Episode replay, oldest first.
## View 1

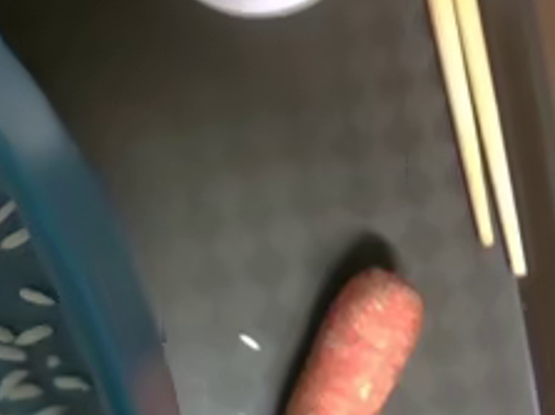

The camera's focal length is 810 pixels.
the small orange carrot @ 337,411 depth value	0.241 m
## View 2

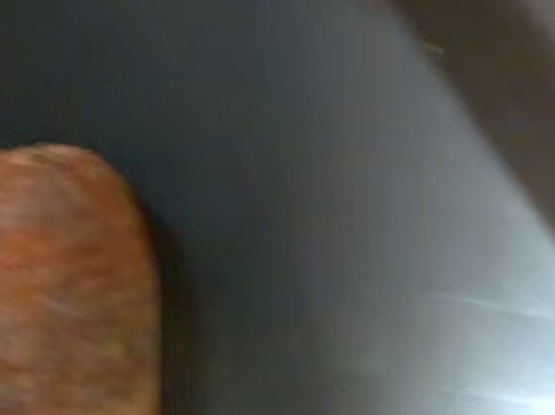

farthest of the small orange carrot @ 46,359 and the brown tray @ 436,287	The brown tray
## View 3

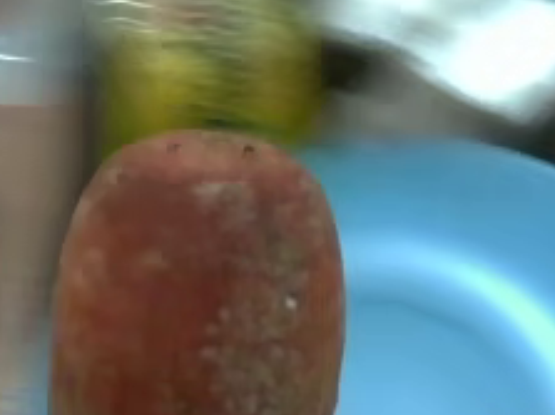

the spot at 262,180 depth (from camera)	0.074 m
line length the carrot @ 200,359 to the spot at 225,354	0.002 m
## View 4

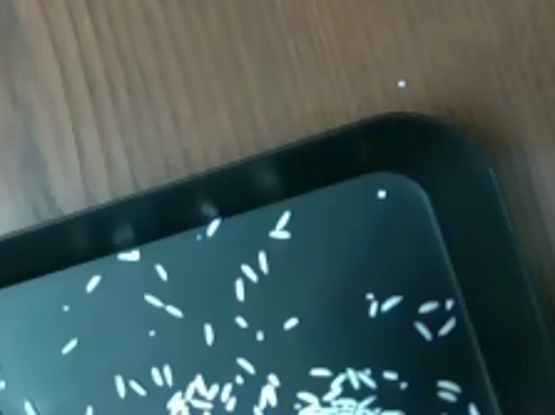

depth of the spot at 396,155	0.247 m
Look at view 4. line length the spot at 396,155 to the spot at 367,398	0.074 m
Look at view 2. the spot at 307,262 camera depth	0.113 m
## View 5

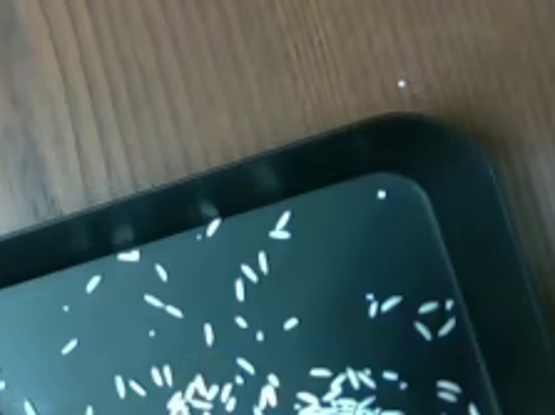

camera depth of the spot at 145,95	0.261 m
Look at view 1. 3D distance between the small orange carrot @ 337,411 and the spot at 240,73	0.111 m
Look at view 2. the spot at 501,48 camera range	0.103 m
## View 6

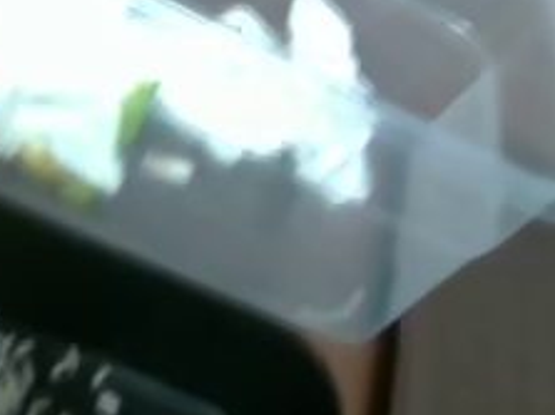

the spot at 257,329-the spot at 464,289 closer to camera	The spot at 257,329
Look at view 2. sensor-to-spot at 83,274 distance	0.090 m
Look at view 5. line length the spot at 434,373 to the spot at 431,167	0.062 m
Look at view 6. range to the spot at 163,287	0.220 m
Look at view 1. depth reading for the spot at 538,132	0.278 m
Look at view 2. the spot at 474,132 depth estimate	0.109 m
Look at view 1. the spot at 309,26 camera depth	0.270 m
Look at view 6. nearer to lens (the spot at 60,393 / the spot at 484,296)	The spot at 60,393
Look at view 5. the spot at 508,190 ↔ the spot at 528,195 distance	0.006 m
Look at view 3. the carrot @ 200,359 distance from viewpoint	0.068 m
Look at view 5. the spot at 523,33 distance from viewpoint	0.263 m
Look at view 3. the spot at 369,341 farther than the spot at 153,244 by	0.181 m
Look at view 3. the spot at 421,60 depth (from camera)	0.226 m
